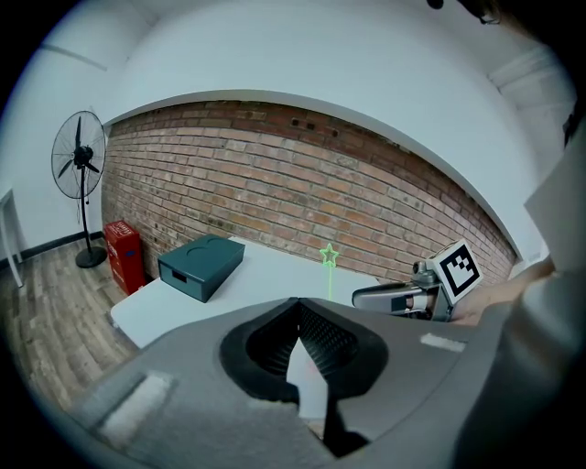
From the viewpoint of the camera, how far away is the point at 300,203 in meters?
0.636

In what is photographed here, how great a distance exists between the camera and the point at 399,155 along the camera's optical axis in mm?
536

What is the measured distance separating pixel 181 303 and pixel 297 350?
0.887 feet

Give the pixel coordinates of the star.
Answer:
[330, 256]

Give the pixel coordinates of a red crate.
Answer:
(123, 253)

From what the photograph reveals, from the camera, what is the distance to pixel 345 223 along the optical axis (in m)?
0.638

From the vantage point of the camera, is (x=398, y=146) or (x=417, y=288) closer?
(x=417, y=288)

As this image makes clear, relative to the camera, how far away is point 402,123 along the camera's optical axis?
1.263 feet

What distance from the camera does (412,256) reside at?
64.2 cm

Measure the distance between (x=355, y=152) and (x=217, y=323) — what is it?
733mm

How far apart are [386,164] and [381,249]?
430 millimetres

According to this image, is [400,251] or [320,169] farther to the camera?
[400,251]

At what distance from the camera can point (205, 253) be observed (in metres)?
0.351

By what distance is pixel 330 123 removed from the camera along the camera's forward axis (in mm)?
537

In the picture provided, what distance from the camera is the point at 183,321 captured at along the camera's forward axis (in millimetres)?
208

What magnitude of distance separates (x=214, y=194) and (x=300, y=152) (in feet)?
1.597

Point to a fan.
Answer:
(78,166)

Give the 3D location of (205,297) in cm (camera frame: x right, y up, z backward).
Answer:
(-20.4, -14.9, -27.1)

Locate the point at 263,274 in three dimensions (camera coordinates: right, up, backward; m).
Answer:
(-0.106, -0.145, -0.464)

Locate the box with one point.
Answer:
[201, 267]

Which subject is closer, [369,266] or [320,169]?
[320,169]
